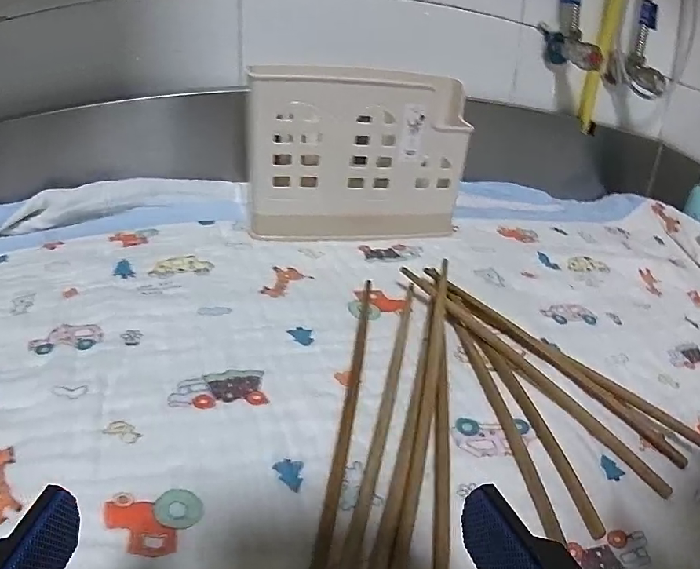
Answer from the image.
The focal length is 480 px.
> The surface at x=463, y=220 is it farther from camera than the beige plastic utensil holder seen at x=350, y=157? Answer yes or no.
Yes
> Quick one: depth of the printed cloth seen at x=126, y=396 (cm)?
The printed cloth seen at x=126, y=396 sits about 24.1 cm away.
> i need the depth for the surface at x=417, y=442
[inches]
About 9.3 in from the camera.
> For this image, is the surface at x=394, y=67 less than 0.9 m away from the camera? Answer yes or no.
Yes
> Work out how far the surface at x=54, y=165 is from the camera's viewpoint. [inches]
I'd say 16.0 in.
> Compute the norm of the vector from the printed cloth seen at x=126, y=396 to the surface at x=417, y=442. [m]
Around 0.160 m.
